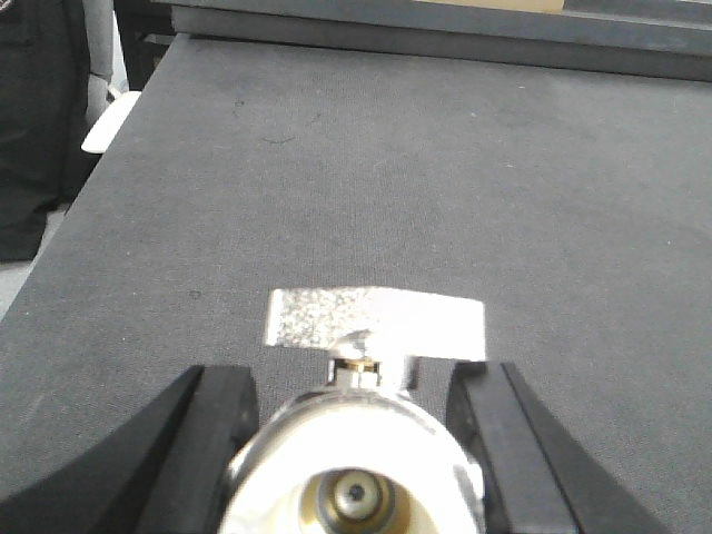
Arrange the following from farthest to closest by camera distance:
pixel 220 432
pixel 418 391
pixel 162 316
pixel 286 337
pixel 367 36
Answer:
pixel 367 36
pixel 162 316
pixel 418 391
pixel 286 337
pixel 220 432

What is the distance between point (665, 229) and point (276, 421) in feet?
1.910

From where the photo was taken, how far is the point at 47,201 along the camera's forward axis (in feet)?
3.085

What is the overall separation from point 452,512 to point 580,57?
3.046 ft

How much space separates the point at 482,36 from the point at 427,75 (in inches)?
5.22

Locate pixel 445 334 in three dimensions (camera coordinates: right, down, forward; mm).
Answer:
(20, 18, 110)

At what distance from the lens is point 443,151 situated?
2.117 feet

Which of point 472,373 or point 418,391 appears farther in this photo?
point 418,391

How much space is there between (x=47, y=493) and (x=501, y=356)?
1.250ft

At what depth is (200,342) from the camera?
1.303ft

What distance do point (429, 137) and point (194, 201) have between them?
0.980 feet

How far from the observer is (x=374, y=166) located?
606mm

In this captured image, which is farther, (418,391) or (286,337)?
(418,391)

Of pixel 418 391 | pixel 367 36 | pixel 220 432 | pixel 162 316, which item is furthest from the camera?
pixel 367 36

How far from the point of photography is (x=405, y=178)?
594mm

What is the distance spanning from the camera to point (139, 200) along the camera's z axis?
1.713 feet

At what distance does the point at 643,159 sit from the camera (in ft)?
2.221

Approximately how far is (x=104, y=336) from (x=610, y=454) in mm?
351

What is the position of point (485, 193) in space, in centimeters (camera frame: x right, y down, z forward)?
(15.1, -5.3, 58.6)

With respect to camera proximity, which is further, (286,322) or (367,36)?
(367,36)

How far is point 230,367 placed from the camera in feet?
0.356

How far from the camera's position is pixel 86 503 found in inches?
2.72

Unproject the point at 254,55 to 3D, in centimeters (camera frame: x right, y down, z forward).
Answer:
(-12.9, -27.3, 80.5)
